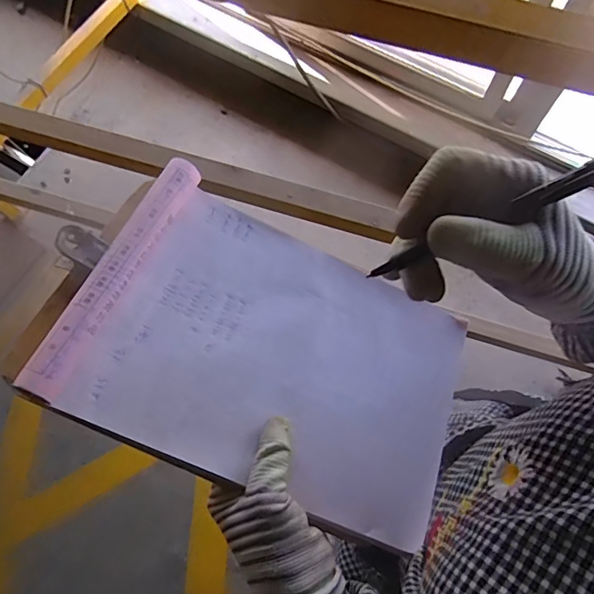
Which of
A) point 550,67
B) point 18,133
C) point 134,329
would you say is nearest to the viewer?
point 134,329

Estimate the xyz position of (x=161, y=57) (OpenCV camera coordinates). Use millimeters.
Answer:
(-508, -900, 1833)

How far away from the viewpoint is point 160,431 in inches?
13.08

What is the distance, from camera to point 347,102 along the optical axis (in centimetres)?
152.1

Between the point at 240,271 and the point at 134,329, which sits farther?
the point at 240,271

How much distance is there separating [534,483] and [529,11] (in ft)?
1.354

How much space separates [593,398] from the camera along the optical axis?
0.860 feet

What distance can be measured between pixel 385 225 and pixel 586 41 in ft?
1.405

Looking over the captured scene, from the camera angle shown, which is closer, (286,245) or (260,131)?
(286,245)

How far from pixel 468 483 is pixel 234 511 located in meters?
0.160

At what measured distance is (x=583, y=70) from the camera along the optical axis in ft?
1.445

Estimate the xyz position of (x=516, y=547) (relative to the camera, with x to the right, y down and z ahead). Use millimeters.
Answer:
(109, 125, 229)

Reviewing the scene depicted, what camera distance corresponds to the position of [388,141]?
1588 millimetres

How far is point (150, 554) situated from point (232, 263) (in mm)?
1300

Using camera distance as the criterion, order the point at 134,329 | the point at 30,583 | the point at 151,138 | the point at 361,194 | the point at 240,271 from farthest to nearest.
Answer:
the point at 151,138
the point at 361,194
the point at 30,583
the point at 240,271
the point at 134,329

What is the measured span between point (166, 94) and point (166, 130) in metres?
0.129

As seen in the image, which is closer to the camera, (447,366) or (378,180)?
(447,366)

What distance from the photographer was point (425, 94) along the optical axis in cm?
138.9

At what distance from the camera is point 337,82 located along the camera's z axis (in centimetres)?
151.7

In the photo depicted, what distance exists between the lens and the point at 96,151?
0.906 metres

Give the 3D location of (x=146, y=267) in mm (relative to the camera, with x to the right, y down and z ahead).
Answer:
(-118, -23, 381)

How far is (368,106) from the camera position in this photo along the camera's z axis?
1502mm

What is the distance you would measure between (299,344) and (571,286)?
8.20 inches
